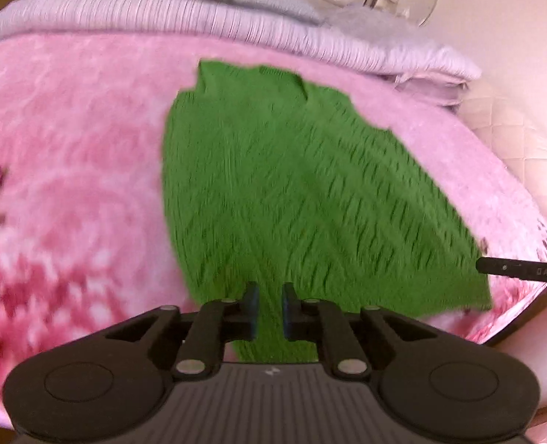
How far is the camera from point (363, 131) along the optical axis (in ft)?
1.48

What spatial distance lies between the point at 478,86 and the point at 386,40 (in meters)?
0.56

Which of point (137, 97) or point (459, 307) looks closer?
point (459, 307)

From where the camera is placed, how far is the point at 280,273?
0.650ft

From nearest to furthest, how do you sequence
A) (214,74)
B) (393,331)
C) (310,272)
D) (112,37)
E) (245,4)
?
(393,331), (310,272), (214,74), (112,37), (245,4)

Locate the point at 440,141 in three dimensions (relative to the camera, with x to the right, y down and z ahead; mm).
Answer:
(465, -225, 643)

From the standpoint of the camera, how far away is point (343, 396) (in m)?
0.05

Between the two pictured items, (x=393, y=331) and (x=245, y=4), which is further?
(x=245, y=4)

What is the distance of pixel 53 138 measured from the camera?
236 mm

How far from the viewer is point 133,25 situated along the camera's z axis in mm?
536

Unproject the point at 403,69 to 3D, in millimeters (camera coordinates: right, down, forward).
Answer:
(460, -539, 788)

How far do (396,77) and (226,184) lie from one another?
2.966ft

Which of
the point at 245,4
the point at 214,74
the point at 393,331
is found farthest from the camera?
the point at 245,4

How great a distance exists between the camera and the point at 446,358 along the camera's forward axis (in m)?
0.06

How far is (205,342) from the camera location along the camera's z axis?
72mm

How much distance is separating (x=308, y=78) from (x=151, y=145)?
18.92 inches

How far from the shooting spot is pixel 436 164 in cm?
50.6

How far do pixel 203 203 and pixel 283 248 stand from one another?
7.5 centimetres

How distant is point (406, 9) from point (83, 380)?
214.4 centimetres

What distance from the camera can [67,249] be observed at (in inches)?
6.47

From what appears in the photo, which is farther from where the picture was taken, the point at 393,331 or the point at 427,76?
the point at 427,76

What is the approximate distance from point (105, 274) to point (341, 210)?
0.693 ft

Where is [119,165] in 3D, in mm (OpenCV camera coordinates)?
(-152, -56, 238)
